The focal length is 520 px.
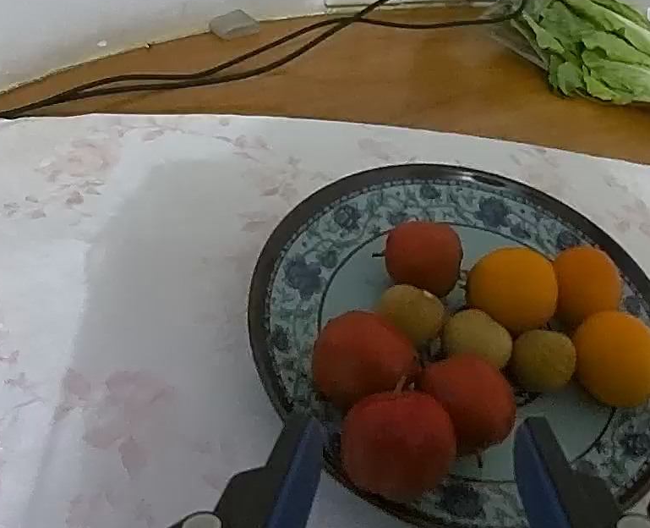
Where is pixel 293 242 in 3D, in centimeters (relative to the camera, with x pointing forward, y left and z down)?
(20.6, 1.3, -0.9)

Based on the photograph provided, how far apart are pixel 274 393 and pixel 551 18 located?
415mm

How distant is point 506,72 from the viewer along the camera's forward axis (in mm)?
401

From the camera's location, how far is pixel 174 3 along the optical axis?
0.371 meters

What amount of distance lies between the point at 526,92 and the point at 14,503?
0.418 metres

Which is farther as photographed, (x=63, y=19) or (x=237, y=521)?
(x=63, y=19)

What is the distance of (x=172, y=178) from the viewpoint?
259 millimetres

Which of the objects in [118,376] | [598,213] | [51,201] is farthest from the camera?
[598,213]

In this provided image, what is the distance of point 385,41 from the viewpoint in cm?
41.1

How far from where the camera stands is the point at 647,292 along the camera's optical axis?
201 mm

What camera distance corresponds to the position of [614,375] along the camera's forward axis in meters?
0.160

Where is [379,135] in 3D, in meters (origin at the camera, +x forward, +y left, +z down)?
(0.304, -0.031, -0.077)

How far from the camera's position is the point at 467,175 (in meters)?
0.245

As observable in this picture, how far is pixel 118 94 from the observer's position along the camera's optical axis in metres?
0.322

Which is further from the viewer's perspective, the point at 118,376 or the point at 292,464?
the point at 118,376

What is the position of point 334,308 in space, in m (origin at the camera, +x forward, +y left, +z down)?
(0.197, -0.003, 0.017)

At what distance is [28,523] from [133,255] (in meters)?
0.120

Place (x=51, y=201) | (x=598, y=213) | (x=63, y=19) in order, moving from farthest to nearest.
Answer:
1. (x=63, y=19)
2. (x=598, y=213)
3. (x=51, y=201)

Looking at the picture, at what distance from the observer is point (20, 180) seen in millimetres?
248

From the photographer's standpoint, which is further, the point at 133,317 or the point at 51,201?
the point at 51,201

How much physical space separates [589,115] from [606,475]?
0.317 meters

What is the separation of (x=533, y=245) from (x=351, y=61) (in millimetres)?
223

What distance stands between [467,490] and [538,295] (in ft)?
0.253
